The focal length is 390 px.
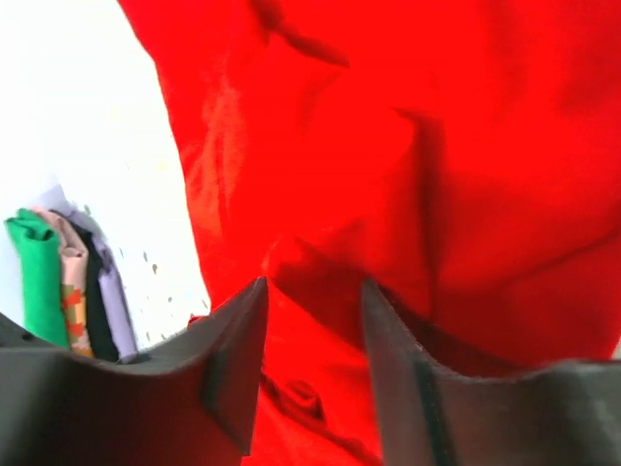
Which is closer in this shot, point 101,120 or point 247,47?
point 247,47

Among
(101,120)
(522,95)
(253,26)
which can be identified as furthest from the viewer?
(101,120)

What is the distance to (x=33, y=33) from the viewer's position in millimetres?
461

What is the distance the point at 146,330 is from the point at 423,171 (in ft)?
1.504

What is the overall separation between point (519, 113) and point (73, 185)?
60.0 centimetres

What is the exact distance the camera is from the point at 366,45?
0.115 m

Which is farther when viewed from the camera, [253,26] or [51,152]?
[51,152]

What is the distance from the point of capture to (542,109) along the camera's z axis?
8.9cm

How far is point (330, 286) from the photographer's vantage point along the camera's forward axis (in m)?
0.145

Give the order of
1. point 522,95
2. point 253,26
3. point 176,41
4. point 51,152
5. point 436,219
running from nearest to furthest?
point 522,95, point 436,219, point 253,26, point 176,41, point 51,152

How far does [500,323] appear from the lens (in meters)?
0.111

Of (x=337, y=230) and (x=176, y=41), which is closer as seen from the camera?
(x=337, y=230)

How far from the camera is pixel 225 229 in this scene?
18.1 centimetres

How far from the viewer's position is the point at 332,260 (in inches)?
5.52

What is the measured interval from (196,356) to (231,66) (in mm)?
114

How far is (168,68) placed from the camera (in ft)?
0.616

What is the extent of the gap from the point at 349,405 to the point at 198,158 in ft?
0.448

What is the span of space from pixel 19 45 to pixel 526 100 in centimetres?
68.2

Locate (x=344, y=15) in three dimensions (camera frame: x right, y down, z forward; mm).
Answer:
(10, -66, 117)

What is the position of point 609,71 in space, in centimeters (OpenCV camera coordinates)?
(6.3, -3.4, 8.0)

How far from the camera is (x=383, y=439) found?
0.330ft

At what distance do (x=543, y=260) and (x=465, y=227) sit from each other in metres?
0.021

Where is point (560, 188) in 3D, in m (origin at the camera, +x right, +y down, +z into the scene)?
(0.059, -0.011, 0.090)
